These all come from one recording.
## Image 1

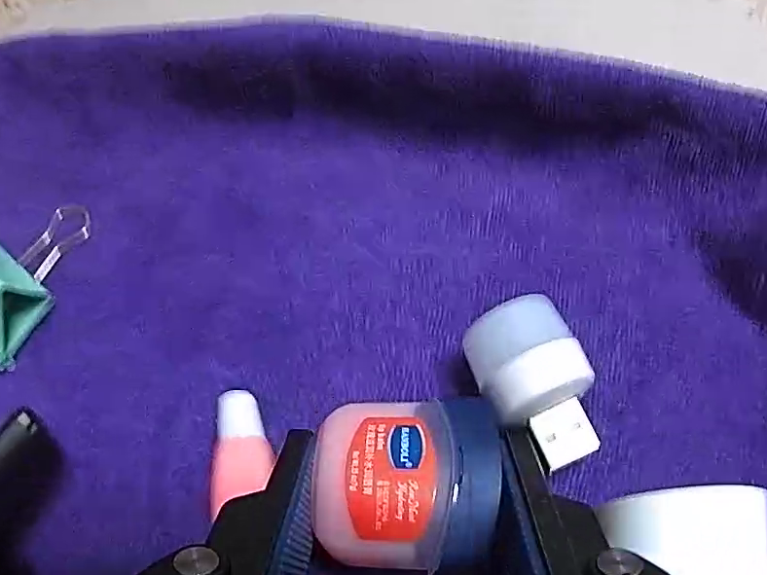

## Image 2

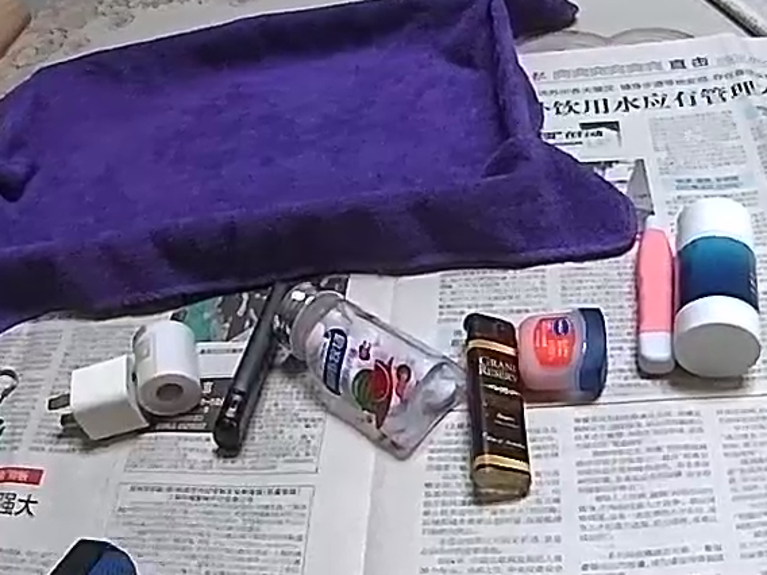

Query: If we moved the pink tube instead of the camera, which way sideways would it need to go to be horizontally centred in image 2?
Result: left
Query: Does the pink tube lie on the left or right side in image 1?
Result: left
